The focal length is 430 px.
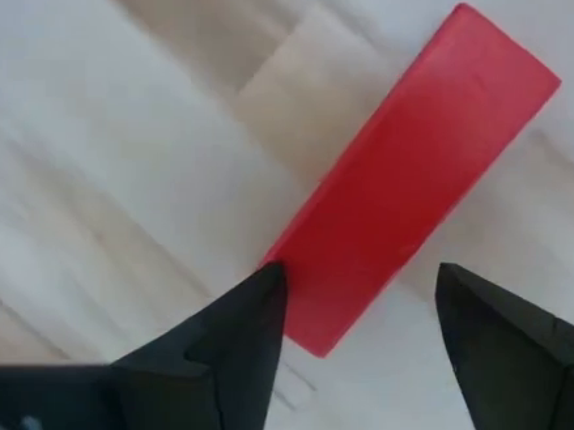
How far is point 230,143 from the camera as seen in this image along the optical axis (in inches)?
3.84

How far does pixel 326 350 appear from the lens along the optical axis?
10.7 cm

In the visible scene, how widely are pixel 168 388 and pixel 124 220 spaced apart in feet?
0.228

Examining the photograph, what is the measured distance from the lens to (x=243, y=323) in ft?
0.238

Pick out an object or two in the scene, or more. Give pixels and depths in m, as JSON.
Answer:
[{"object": "red bar", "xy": [407, 231], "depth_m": 0.096}]

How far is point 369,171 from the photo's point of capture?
0.093 metres

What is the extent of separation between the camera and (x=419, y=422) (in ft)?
0.375

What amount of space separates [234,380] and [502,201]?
0.070 meters

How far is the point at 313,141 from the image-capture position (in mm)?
95

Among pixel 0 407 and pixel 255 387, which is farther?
pixel 255 387

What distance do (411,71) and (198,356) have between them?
2.69 inches

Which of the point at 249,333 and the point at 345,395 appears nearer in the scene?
the point at 249,333

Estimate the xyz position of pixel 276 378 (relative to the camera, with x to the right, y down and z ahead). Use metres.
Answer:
(-0.003, 0.044, 0.115)

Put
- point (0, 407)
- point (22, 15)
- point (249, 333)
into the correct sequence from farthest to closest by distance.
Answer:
1. point (22, 15)
2. point (249, 333)
3. point (0, 407)

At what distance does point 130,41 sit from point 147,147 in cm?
2.3

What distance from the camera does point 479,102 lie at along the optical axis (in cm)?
8.6

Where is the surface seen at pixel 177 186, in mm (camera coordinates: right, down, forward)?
(-26, -7, 102)

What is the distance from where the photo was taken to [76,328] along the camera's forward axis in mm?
117
